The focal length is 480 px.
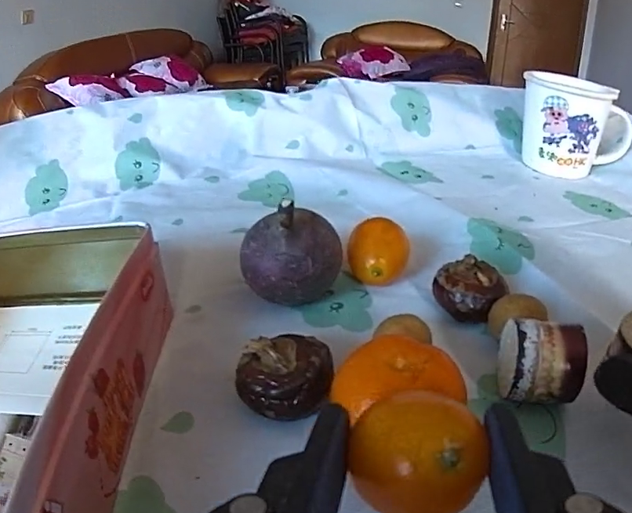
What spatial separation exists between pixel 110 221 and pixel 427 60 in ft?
11.77

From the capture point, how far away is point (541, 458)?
8.3 centimetres

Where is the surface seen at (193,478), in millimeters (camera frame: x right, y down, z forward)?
(-46, 75, 151)

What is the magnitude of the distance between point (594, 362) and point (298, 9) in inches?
184.01

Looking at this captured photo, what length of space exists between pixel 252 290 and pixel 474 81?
3567 mm

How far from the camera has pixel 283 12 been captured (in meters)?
4.01

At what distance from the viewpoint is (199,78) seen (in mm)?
3121

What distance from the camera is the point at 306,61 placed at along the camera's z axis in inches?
167.48

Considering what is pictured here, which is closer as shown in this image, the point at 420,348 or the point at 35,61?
the point at 420,348

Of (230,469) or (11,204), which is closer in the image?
(230,469)

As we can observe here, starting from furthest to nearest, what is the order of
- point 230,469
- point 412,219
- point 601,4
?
point 601,4
point 412,219
point 230,469

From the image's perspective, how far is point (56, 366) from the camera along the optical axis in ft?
0.66

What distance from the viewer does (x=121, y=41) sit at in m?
2.85

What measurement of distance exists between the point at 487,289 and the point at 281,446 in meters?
0.12

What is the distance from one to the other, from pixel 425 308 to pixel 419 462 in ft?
0.49

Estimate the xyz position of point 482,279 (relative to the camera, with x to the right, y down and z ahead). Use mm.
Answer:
(80, 11, 222)

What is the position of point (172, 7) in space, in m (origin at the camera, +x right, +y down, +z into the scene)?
(-1.301, -2.081, 3.541)

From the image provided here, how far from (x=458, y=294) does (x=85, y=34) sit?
3.41m

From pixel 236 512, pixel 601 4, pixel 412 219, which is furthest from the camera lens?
pixel 601 4

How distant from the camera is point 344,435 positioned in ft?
0.35

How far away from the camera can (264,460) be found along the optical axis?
158 millimetres

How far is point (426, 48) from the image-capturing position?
11.844 feet
